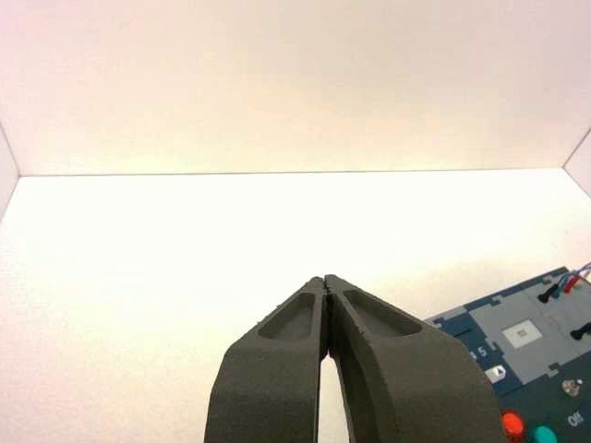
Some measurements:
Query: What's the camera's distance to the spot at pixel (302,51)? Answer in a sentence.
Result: The spot at pixel (302,51) lies at roughly 0.610 meters from the camera.
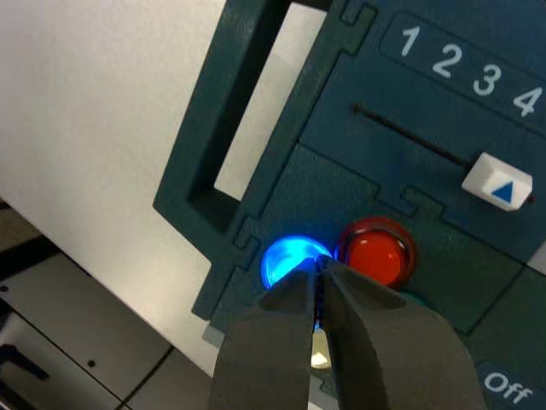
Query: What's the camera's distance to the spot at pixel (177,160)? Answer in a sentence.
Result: The spot at pixel (177,160) lies at roughly 0.159 meters from the camera.
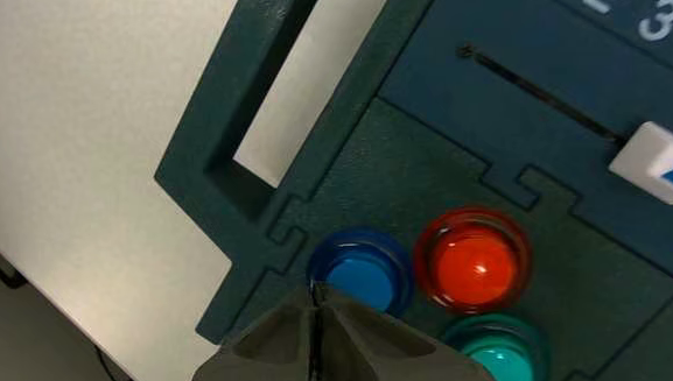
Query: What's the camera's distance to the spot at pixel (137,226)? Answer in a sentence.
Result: The spot at pixel (137,226) lies at roughly 0.255 meters from the camera.
